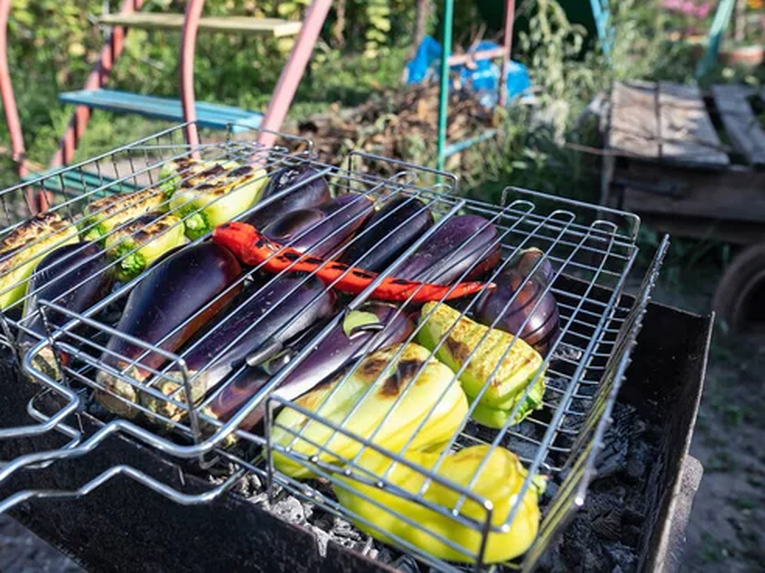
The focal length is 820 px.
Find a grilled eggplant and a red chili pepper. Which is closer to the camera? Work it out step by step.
Grilled eggplant: at (313, 362), depth ≈ 45.7 cm
Red chili pepper: at (328, 269), depth ≈ 50.7 cm
Compare the depths: 45.7 < 50.7
Closer: grilled eggplant
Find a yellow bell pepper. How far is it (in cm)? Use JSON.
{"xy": [445, 525], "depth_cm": 39.3}
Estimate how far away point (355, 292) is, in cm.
50.3
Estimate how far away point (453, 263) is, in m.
0.53
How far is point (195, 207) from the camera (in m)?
0.59
